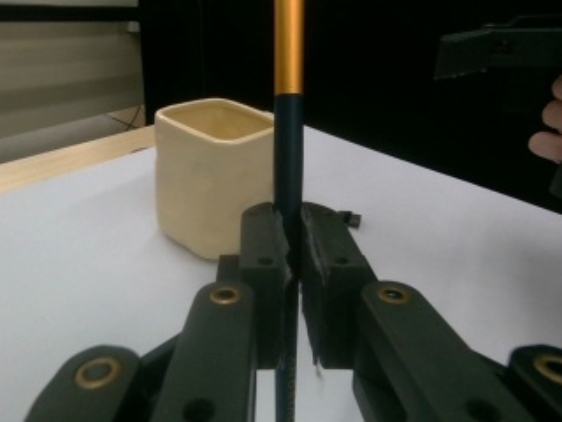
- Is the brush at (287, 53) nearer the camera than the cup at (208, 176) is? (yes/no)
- yes
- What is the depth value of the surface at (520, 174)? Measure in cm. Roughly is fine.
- 79 cm
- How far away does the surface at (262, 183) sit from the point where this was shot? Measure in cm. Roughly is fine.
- 30 cm
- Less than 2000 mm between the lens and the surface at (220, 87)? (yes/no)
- yes
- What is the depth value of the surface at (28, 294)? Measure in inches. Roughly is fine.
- 10 in
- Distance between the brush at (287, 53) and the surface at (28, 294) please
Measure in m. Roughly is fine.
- 0.26 m
